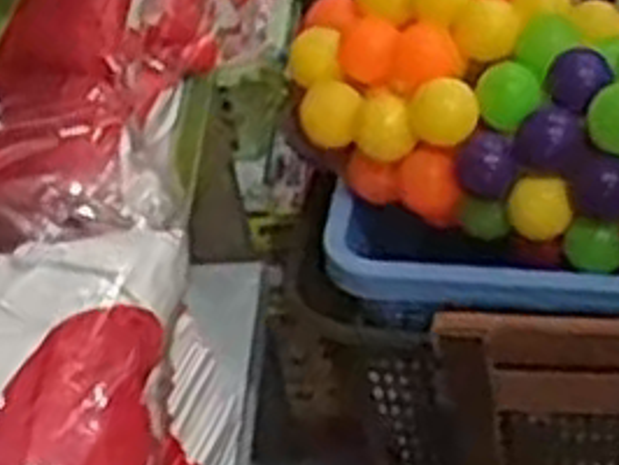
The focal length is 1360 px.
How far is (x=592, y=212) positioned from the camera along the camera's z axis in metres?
1.170

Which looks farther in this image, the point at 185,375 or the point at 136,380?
the point at 185,375

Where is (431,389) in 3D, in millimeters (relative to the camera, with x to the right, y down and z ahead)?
(120, 154, 1327)

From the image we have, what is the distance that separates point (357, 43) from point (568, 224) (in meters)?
0.293

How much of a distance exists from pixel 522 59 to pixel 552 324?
0.245 metres

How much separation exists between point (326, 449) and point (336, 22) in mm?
597

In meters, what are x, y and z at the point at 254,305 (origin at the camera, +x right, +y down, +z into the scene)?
(-0.063, 0.086, 1.596)

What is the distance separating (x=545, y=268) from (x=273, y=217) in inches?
16.33

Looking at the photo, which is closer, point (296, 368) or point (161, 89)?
point (161, 89)

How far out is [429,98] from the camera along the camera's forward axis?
120.0 cm

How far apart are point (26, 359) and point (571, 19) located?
622 millimetres

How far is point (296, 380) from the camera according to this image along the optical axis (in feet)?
5.447

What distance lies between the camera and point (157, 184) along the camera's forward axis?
3.177ft

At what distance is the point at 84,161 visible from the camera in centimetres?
100.1

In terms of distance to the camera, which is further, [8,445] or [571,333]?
[571,333]

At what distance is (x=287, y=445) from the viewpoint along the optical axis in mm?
1705

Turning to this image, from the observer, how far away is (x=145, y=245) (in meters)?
0.930

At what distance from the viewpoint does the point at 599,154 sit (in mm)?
1145

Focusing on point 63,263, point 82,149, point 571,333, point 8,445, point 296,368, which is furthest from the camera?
point 296,368

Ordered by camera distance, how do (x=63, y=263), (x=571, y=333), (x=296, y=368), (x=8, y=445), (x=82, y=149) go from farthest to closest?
1. (x=296, y=368)
2. (x=571, y=333)
3. (x=82, y=149)
4. (x=63, y=263)
5. (x=8, y=445)

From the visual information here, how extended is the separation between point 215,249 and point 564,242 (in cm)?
49.8

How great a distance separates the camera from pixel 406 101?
47.79 inches

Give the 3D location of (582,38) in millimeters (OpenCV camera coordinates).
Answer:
(246, -176, 1217)
